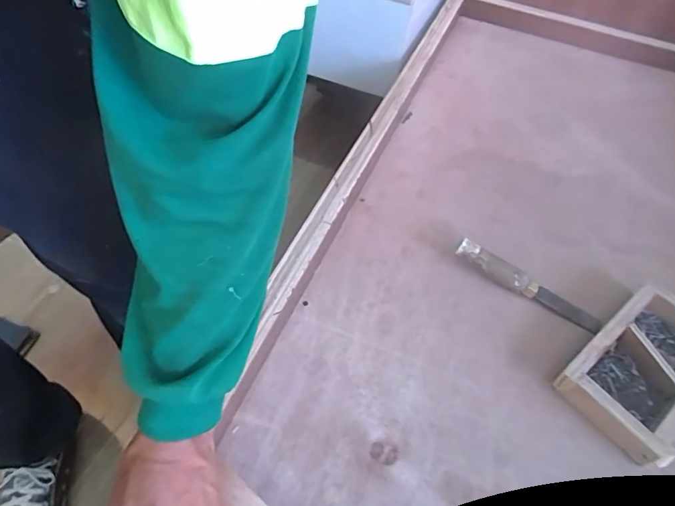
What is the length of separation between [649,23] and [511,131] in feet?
1.40

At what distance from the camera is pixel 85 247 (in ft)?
1.40

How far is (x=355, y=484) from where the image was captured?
0.46 meters

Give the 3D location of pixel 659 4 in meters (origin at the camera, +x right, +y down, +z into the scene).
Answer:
(0.635, -0.491, 0.897)

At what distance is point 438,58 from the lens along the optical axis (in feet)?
3.29

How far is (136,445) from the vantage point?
356 mm

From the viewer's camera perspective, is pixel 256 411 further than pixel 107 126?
Yes

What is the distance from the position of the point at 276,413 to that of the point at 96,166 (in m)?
0.30

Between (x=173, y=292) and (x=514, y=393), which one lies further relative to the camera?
(x=514, y=393)

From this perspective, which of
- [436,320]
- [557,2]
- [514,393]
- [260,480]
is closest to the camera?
[260,480]

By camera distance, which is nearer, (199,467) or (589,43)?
(199,467)

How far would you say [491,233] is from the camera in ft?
2.18

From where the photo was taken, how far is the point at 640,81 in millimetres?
962

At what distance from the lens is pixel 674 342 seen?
541 mm

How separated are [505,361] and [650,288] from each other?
8.49 inches

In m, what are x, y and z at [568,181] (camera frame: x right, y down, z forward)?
(0.384, -0.118, 0.760)

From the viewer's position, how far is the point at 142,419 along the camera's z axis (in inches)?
14.09

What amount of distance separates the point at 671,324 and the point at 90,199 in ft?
2.14

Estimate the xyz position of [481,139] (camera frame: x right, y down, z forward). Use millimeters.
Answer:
(256, -201, 815)

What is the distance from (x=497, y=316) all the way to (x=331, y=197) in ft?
0.89

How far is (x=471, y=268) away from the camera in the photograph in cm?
61.4

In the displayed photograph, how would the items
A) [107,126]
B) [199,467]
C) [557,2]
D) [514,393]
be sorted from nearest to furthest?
[107,126] < [199,467] < [514,393] < [557,2]

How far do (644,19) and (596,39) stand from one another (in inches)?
3.88
